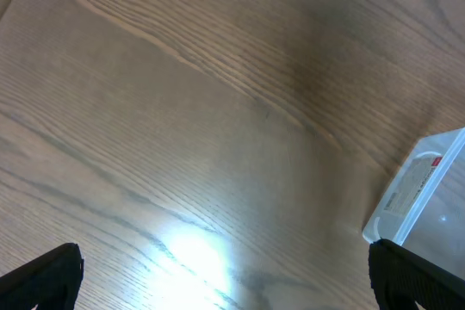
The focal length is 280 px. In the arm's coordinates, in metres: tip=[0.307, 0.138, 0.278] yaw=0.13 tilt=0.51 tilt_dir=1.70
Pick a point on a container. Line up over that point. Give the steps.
Container: pixel (441, 212)
Going straight down, the gripper lands at: (231, 192)
Gap right in the image: about 0.286 m
Gap up in the image: about -0.024 m
Image right, in the arm's axes = (cos(yaw), sin(yaw)) = (cos(0.13), sin(0.13)) = (0.992, 0.130)
Image up, in the arm's axes = (-sin(yaw), cos(yaw)) = (-0.130, 0.992)
Move = gap right * image right + gap up * image up = 0.286 * (0.992, 0.130) + (-0.024) * (-0.130, 0.992) = (0.287, 0.013) m
Goal = tip + move = (0.307, 0.138) + (0.287, 0.013) = (0.594, 0.151) m
Distance to move = sqrt(0.287^2 + 0.013^2) = 0.287 m
Lined up before moving (within 0.02 m)? 0.287 >= 0.02, so no
